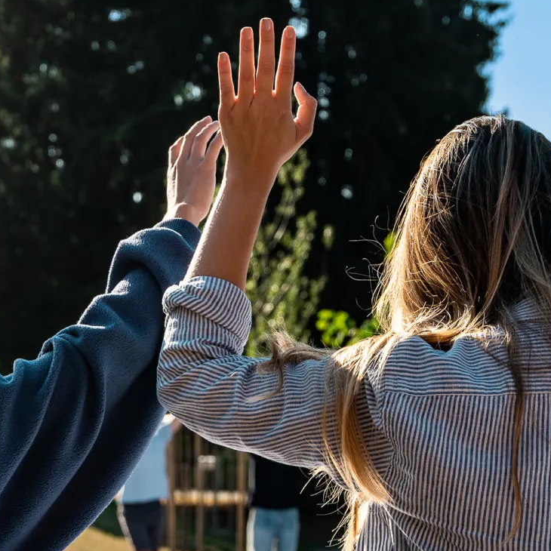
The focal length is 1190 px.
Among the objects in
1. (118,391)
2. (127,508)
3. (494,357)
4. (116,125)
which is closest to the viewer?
(494,357)

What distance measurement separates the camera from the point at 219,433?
1.49 metres

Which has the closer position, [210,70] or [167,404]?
[167,404]

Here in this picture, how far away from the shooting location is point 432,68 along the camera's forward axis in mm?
22123

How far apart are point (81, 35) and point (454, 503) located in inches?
889

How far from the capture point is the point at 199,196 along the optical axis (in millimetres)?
1985

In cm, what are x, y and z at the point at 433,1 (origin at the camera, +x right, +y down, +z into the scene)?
(304, -526, 2291)

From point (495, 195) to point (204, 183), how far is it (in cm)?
61

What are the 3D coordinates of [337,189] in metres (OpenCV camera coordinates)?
(1.15, -1.58, 21.90)

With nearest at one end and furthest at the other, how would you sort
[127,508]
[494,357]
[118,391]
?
[494,357] < [118,391] < [127,508]

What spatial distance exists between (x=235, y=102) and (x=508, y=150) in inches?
15.4

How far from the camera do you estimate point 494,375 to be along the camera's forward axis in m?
1.41

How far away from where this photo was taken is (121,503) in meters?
8.89

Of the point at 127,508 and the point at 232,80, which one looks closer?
the point at 232,80

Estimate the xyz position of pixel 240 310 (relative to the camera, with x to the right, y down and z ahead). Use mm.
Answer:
(-45, 46, 1564)

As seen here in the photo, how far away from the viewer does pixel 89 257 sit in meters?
23.1

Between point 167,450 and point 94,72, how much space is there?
10.3 meters

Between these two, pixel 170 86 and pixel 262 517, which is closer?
pixel 262 517

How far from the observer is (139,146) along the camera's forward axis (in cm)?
2177

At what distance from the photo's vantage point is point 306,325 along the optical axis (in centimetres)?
1498

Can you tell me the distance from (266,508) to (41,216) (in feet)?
49.6

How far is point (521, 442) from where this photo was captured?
1393 mm

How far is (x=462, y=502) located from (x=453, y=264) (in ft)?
1.08
